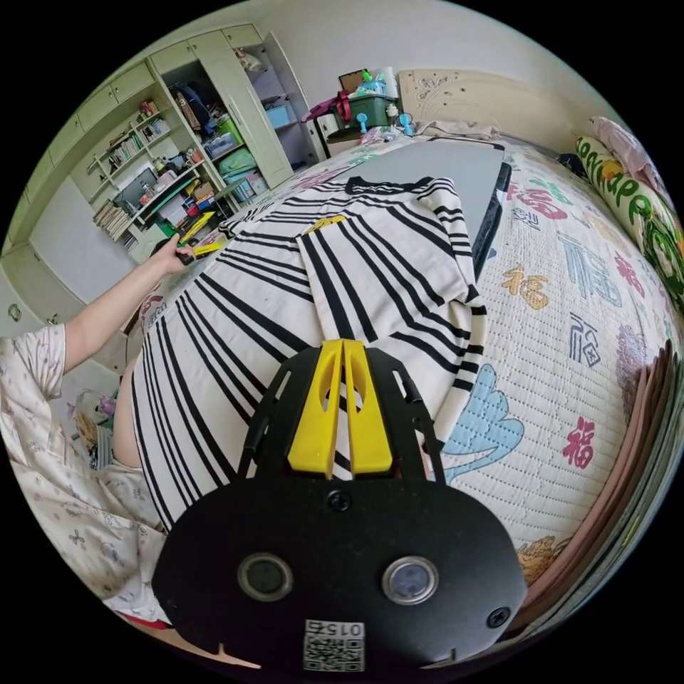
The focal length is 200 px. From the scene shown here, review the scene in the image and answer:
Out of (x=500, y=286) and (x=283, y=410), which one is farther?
(x=500, y=286)

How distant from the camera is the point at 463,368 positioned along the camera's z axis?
0.654ft

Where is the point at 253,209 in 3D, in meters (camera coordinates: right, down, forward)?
(-0.397, -0.620, 0.760)

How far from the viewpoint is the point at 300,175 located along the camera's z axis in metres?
0.908

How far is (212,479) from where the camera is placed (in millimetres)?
210

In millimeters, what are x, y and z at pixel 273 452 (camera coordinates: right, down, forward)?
(-22, 37, 61)

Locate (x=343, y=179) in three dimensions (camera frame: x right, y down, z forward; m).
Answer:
(0.014, -0.536, 0.529)

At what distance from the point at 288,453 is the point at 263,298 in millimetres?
325

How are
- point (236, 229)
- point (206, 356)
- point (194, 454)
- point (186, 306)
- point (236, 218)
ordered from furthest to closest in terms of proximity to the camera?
point (236, 218) → point (236, 229) → point (186, 306) → point (206, 356) → point (194, 454)

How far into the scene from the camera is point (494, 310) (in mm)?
222

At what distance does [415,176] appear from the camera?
0.449 metres

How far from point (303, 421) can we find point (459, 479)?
0.190 meters

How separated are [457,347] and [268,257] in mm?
407

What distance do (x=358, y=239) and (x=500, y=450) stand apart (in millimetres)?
377

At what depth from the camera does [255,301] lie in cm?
34.5

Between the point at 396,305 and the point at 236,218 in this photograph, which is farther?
the point at 236,218

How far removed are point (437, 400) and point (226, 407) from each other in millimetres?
279

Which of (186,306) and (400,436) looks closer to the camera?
(400,436)

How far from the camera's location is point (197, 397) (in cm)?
28.5

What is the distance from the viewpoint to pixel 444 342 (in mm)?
214

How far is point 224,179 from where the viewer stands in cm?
194.0

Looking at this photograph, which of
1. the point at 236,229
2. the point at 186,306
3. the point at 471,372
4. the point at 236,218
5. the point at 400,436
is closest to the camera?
the point at 400,436

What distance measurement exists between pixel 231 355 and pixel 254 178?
3330mm
